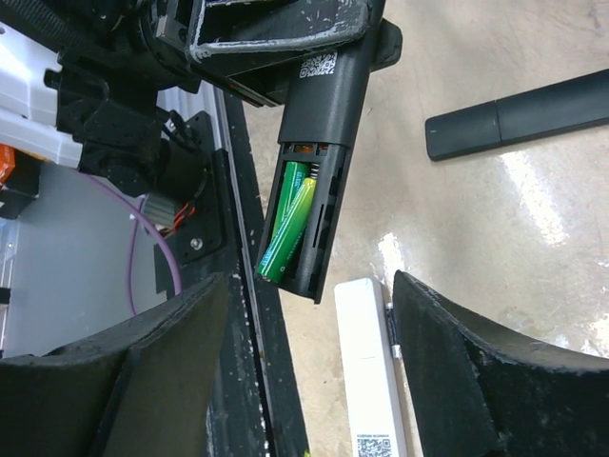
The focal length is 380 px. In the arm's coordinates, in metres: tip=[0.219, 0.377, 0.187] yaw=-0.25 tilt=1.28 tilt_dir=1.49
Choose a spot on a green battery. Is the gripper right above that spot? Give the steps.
Green battery: pixel (282, 248)
Going straight down, the gripper lands at: (308, 279)
Error right in the image ≈ -0.006 m
Error up in the image ≈ 0.011 m
Image right, in the arm's axes = (cos(yaw), sin(yaw)) = (cos(-0.25), sin(-0.25)) = (0.969, -0.247)
Image up, in the arm's axes = (-sin(yaw), cos(yaw)) = (0.247, 0.969)
Move = error right × image right + error up × image up = -0.006 × (0.969, -0.247) + 0.011 × (0.247, 0.969) = (-0.003, 0.012) m
Goal = tip + move = (0.219, 0.377) + (-0.003, 0.012) = (0.216, 0.389) m
Distance to move = √((-0.003)² + 0.012²) = 0.012 m
Lined up (within 0.02 m)? 0.012 < 0.02, so yes
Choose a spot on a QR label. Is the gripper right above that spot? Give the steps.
QR label: pixel (318, 66)
Going straight down, the gripper lands at: (308, 279)
Error right in the image ≈ 0.019 m
Error up in the image ≈ 0.078 m
Image right, in the arm's axes = (cos(yaw), sin(yaw)) = (cos(-0.25), sin(-0.25)) = (0.969, -0.247)
Image up, in the arm's axes = (-sin(yaw), cos(yaw)) = (0.247, 0.969)
Move = error right × image right + error up × image up = 0.019 × (0.969, -0.247) + 0.078 × (0.247, 0.969) = (0.038, 0.071) m
Goal = tip + move = (0.219, 0.377) + (0.038, 0.071) = (0.257, 0.448) m
Distance to move = √(0.038² + 0.071²) = 0.081 m
Lined up (within 0.02 m)? 0.081 ≥ 0.02, so no
